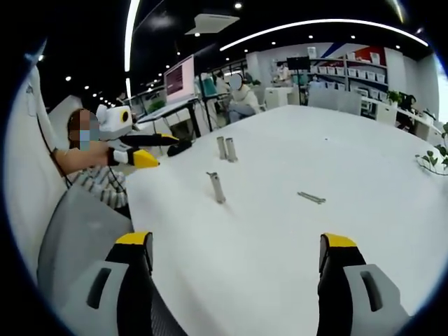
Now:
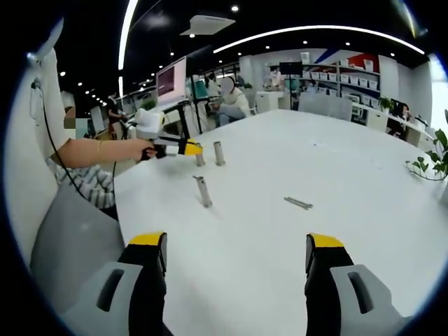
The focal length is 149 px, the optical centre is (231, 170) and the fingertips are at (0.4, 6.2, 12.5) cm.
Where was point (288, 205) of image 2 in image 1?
[301, 200]
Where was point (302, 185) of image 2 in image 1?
[313, 179]
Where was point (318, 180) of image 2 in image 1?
[329, 174]
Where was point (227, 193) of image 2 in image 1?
[241, 189]
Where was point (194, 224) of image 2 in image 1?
[209, 220]
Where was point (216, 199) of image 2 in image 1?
[229, 195]
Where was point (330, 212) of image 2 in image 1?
[341, 207]
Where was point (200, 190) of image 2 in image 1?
[214, 186]
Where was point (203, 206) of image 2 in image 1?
[217, 202]
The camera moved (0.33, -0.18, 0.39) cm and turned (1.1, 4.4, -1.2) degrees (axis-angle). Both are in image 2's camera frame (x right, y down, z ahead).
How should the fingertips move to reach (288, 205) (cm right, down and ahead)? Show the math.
Same point in image 1: (301, 200)
Lens distortion: small
With the camera's turn undone = (301, 200) rotated by (-1.1, -4.4, 1.2) degrees = (287, 203)
Disparity in y = 203 - 205 = -2 px, too small to triangulate
Estimated depth ≈ 25.0 cm
Right of the camera ≈ 10.3 cm
Down from the camera ≈ 6.3 cm
From the fingertips = (right, down, depth) - fingertips = (10.3, 6.3, 25.0) - (0.4, 6.2, 12.5) = (9.9, 0.1, 12.5) cm
Is that point where the fingertips would close? no
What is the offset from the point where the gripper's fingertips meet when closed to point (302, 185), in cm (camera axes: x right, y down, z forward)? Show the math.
Same point in image 1: (313, 179)
Lens distortion: too large to triangulate
Estimated depth ≈ 29.3 cm
Right of the camera ≈ 15.2 cm
Down from the camera ≈ 3.1 cm
From the fingertips = (right, down, depth) - fingertips = (15.2, 3.1, 29.3) - (0.4, 6.2, 12.5) = (14.8, -3.1, 16.8) cm
Is that point where the fingertips would close? no
